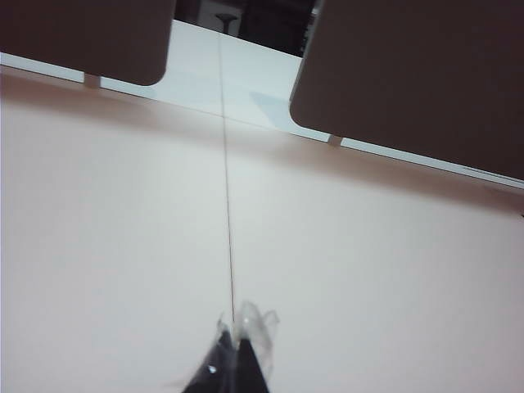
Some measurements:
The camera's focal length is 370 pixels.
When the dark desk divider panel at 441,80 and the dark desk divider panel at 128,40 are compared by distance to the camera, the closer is the dark desk divider panel at 128,40.
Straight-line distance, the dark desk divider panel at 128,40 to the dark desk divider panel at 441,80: 48.6 centimetres.
